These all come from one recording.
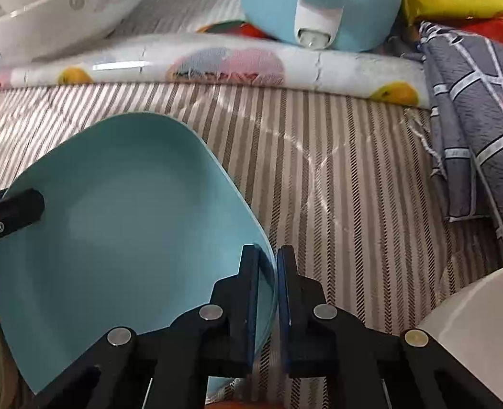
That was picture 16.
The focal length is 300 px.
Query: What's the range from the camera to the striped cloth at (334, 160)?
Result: It's roughly 17.6 centimetres from the lens.
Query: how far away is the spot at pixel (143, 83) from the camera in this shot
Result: About 19.9 centimetres from the camera.
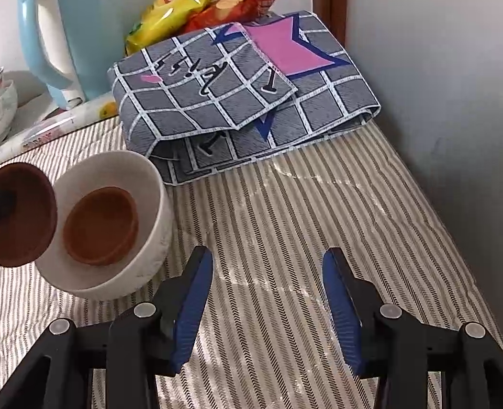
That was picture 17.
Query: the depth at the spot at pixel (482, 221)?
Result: The depth is 28.8 centimetres.
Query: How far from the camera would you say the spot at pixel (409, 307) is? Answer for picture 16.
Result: Maybe 13.9 centimetres.
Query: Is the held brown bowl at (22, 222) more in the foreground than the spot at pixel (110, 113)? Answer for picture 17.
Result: Yep
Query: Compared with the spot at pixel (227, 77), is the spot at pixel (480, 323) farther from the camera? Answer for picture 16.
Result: Nope
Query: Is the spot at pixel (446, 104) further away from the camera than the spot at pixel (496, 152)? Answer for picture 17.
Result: Yep
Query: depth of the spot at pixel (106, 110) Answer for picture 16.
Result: It's 18.9 centimetres away.
